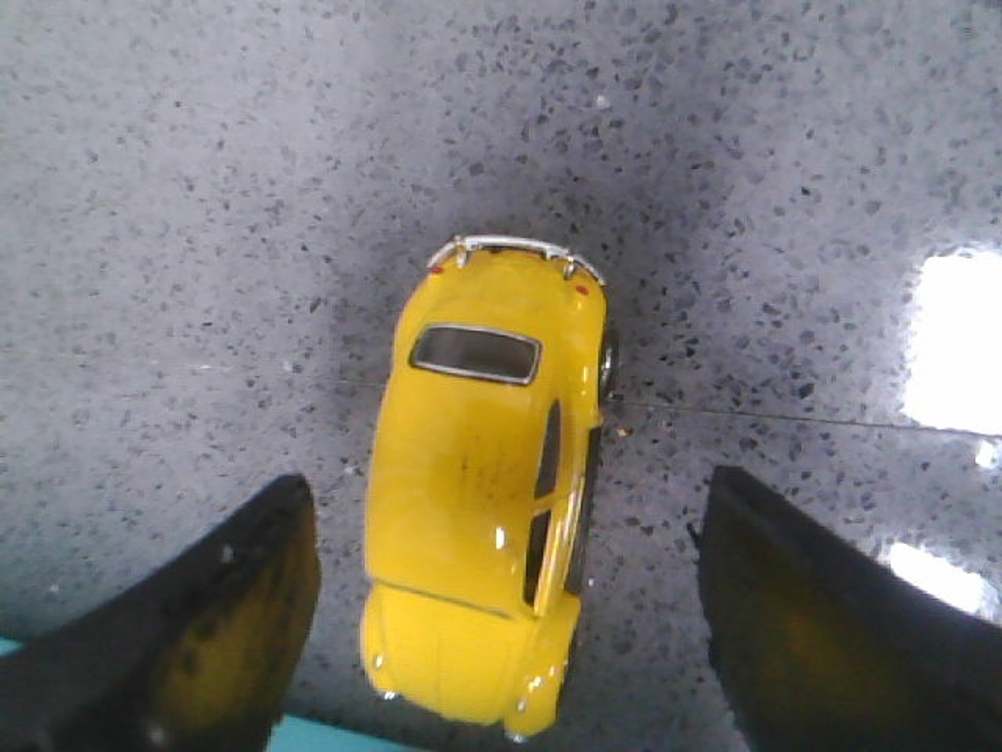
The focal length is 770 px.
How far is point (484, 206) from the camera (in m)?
0.176
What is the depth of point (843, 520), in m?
0.159
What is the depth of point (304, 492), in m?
0.107
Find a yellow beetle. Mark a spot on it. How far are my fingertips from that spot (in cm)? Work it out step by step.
Where the fingertips would meet: at (499, 564), depth ≈ 11.6 cm
Yellow beetle: at (486, 453), depth ≈ 14.1 cm
Ahead = object depth - fingertip depth = 14.1 - 11.6 = 2.5 cm
Right of the fingertips ≈ -0.2 cm
Down from the fingertips ≈ -1.3 cm
Straight-line distance = √(ahead² + right² + down²) = √(2.5² + (-0.2)² + (-1.3)²) = 2.8 cm
